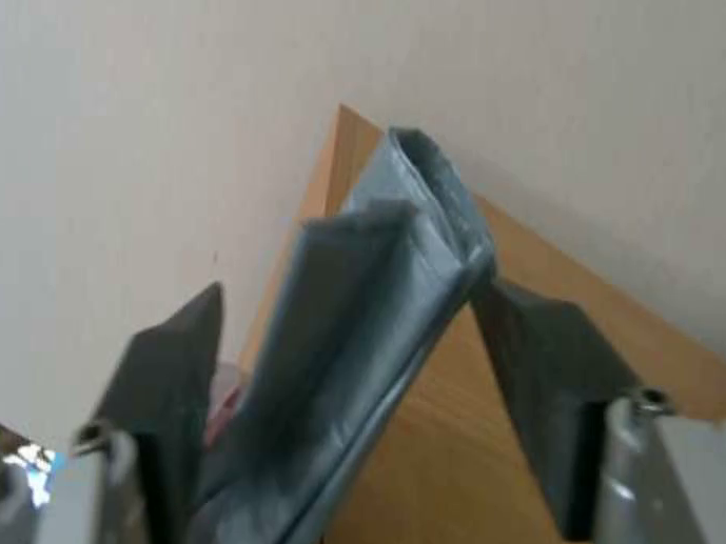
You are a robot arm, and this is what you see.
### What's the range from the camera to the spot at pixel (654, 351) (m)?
0.380 metres

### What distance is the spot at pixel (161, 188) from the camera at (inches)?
17.1 inches

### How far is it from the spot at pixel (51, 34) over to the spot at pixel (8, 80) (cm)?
5.3 centimetres

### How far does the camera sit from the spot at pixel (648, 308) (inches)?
18.5 inches

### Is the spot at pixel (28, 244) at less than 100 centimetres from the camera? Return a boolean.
true

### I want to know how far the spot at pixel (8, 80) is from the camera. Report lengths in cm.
39.9 centimetres

